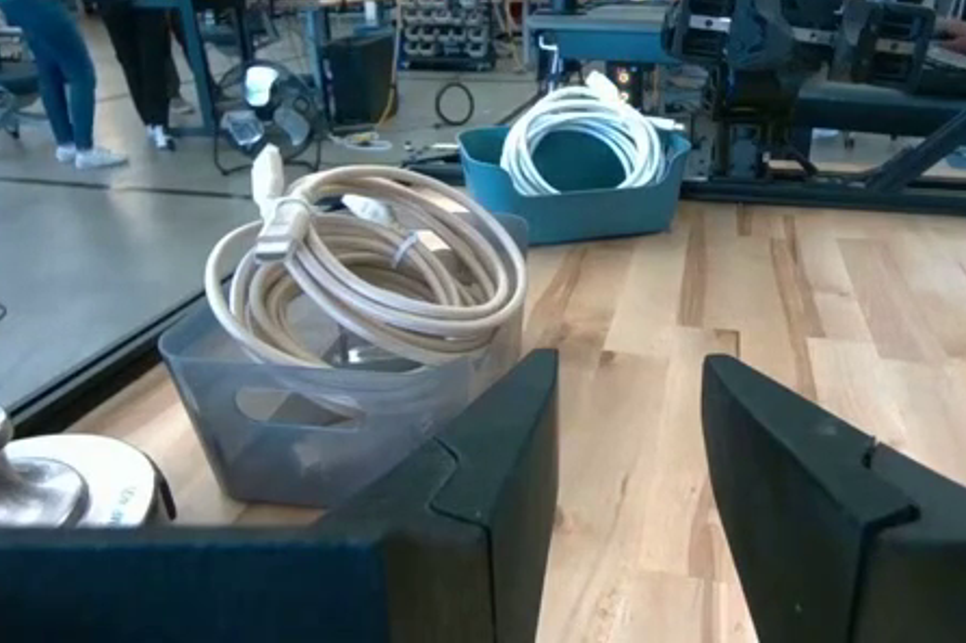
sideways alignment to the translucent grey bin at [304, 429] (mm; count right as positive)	-129
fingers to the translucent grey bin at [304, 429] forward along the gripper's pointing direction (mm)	173
